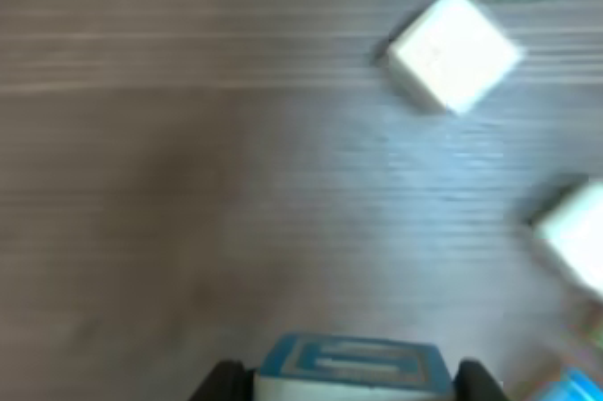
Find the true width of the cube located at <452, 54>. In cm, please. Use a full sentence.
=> In reality, the cube located at <452, 54> is 3.5 cm wide.
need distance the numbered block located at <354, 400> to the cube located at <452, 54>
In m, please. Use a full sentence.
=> The 3D distance between the numbered block located at <354, 400> and the cube located at <452, 54> comes to 0.143 m.
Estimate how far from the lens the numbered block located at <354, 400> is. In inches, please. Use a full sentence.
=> The distance between the lens and the numbered block located at <354, 400> is 3.2 in.
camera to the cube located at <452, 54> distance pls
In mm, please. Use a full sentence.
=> The distance between the lens and the cube located at <452, 54> is 196 mm.
